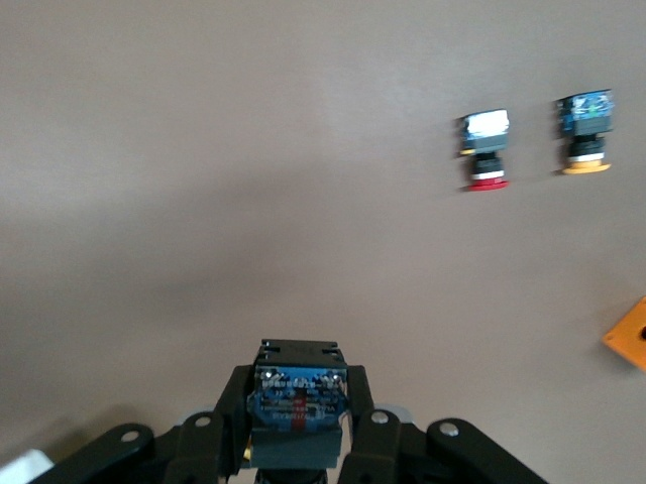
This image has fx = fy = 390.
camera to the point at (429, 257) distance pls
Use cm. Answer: It's 43.8 cm away.
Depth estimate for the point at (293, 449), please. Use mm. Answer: Looks like 139 mm.
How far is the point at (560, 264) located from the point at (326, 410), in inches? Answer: Close to 15.9 in.
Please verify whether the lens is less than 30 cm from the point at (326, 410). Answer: Yes.
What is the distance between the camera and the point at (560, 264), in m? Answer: About 0.440 m.
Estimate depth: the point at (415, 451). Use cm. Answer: The depth is 10.7 cm.
